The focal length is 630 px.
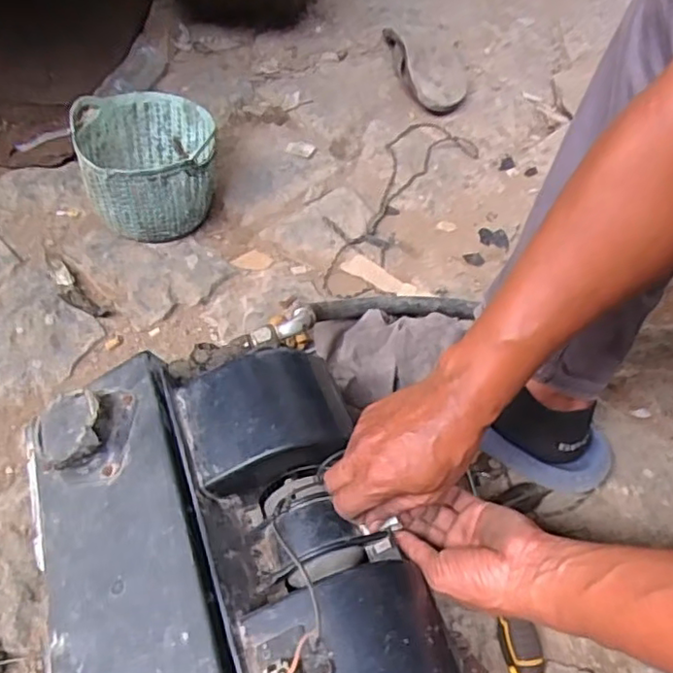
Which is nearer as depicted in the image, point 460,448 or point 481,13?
point 460,448

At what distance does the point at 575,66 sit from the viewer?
1.202 m

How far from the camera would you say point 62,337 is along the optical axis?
73.0cm

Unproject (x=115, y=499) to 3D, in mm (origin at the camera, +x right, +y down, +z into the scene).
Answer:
(-175, 129, 486)

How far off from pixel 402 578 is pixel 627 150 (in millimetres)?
314

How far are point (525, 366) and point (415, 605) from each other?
18.3 centimetres

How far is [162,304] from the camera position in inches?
30.86

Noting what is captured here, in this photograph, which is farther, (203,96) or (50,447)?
(203,96)

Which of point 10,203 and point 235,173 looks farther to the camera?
point 235,173

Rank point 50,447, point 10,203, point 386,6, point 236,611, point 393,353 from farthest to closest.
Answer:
point 386,6
point 10,203
point 393,353
point 50,447
point 236,611

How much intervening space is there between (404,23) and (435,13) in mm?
73

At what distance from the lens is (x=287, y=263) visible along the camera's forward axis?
2.821 ft

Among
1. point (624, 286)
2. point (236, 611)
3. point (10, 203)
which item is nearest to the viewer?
point (624, 286)

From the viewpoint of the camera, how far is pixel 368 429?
460mm

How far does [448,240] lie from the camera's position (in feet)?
3.032

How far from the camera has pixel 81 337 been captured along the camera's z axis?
74.0cm

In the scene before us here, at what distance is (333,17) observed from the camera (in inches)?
48.58

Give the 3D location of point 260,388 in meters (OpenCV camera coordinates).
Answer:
(-0.064, 0.044, 0.524)

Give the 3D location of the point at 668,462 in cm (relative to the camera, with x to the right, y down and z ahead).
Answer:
(37.0, 14.2, 70.4)

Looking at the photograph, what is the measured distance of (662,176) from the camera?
13.78 inches

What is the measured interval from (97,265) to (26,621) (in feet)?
1.426

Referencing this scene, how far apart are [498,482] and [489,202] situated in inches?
18.46

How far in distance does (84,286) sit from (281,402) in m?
0.398
